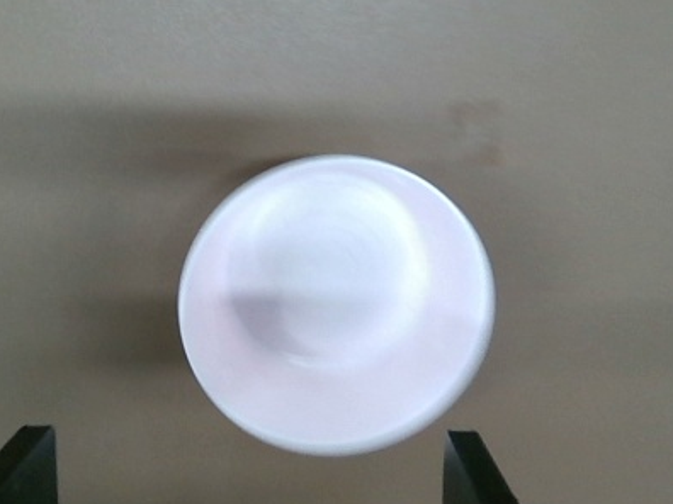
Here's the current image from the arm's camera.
You point straight at the white bowl at (335, 284) after moving 2.9 centimeters right and 0.9 centimeters up.
Along the gripper's pointing direction, the white bowl at (335, 284) lies ahead of the fingertips by 13.7 centimeters.
